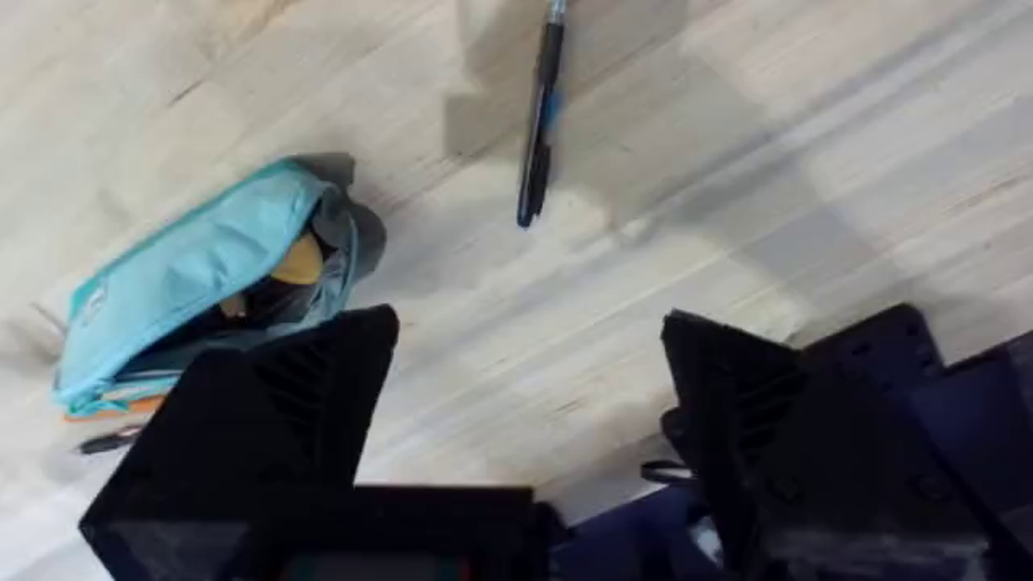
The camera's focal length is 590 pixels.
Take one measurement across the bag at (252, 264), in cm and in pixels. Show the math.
Real size ≈ 23.9 cm
Edge pixels: (56, 368), (365, 206)
Size in the image = √((365 − 56)² + (368 − 206)²) = 349 px
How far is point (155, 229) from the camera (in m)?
0.41
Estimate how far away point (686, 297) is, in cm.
42.6
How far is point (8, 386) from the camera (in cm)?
47.5
